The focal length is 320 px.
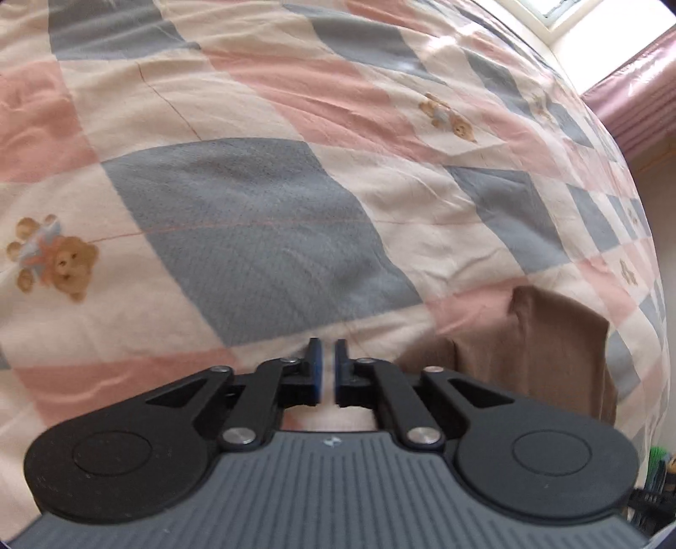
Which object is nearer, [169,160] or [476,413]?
[476,413]

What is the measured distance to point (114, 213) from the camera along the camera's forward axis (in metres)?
0.14

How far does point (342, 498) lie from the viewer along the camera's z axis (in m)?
0.04

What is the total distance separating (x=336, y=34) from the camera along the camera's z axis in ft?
0.90

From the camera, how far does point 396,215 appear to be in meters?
0.23

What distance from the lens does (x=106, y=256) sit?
0.444ft

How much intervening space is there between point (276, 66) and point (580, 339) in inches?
16.20

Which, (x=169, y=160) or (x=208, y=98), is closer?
(x=169, y=160)

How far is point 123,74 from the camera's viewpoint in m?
0.17

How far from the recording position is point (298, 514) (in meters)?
0.04

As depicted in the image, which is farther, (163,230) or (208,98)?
(208,98)

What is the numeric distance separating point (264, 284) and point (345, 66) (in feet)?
0.77

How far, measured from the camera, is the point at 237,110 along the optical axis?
195 mm

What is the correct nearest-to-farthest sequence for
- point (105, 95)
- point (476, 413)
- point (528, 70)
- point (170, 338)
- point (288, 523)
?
point (288, 523)
point (476, 413)
point (170, 338)
point (105, 95)
point (528, 70)

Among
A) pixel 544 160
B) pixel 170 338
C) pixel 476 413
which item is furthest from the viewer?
pixel 544 160

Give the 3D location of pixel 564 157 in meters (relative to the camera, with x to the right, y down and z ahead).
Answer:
(0.416, -0.201, 0.428)

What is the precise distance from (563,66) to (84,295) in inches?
95.16

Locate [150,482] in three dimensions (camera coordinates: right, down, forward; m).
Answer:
(-0.034, 0.039, 0.042)

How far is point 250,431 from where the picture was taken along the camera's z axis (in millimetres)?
62

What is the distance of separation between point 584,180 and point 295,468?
69.0cm

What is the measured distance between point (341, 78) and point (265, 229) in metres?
0.18

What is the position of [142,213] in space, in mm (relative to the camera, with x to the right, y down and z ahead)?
(-103, -31, 148)

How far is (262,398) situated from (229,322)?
0.266 feet
